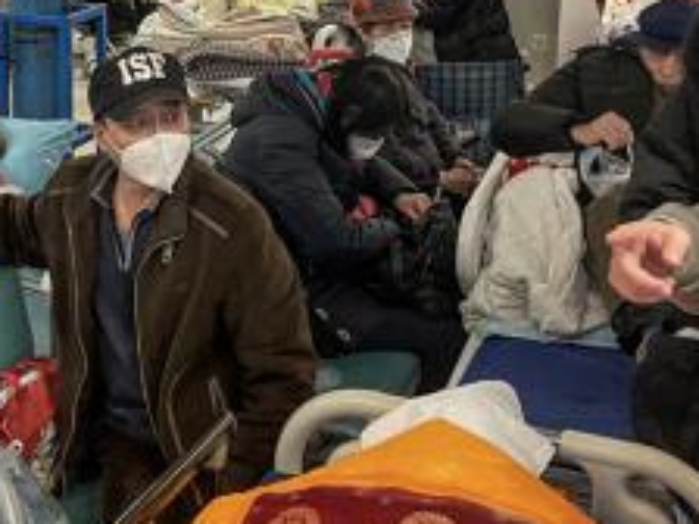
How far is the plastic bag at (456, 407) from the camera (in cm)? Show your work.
Edges: (362, 429), (553, 457)
True span ≈ 29.9 cm
Span in the image = √((553 - 362)² + (457 - 429)²) = 193 px
Focal length ≈ 1520 px
Depth = focal length · true span / span in the image = 1520 · 29.9 / 193 = 235.5 cm
